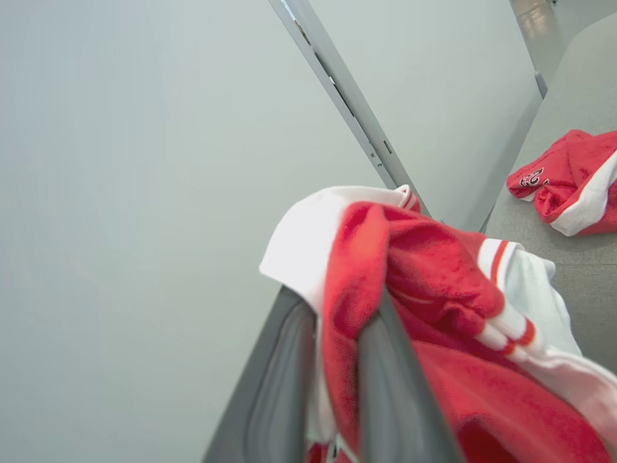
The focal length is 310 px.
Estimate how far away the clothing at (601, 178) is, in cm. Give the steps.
Real size ≈ 12.4 cm
Endpoints: (599, 135), (605, 232)
Size in pixels = √((605 − 599)² + (232 − 135)²) = 97 px
Depth = focal length × real size / size in pixels = 310 × 12.4 / 97 = 39.6 cm
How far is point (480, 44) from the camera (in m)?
1.014
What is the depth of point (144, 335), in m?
0.428
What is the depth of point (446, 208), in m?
0.871
